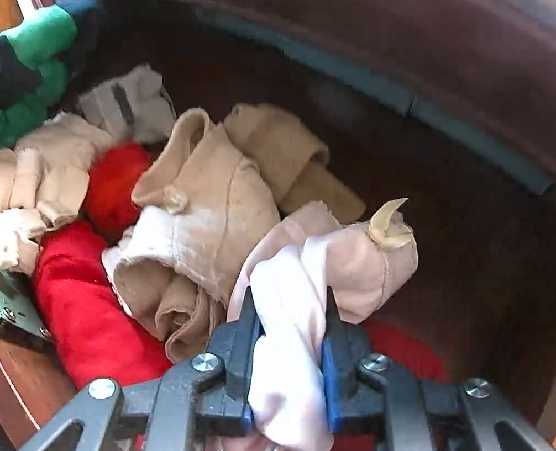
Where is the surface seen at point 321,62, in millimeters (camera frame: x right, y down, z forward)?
(39, -147, 282)

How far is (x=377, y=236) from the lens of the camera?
0.12 metres

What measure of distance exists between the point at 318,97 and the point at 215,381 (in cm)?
23.9

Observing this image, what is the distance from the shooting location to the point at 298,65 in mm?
286

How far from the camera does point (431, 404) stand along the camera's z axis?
67 mm

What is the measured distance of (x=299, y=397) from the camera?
0.254 ft

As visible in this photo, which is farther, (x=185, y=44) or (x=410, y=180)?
(x=185, y=44)

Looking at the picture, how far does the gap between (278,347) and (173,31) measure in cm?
36.5

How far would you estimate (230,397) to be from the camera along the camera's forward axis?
0.07 m

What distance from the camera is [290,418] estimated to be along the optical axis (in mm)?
76

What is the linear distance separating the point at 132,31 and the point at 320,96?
0.754 feet

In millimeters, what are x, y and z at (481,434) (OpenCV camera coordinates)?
(43, 45, 53)

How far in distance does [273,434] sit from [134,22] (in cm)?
38.3

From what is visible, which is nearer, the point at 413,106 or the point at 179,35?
the point at 413,106

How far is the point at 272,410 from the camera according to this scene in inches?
3.01

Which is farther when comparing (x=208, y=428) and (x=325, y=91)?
(x=325, y=91)

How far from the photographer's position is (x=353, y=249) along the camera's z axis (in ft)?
0.40

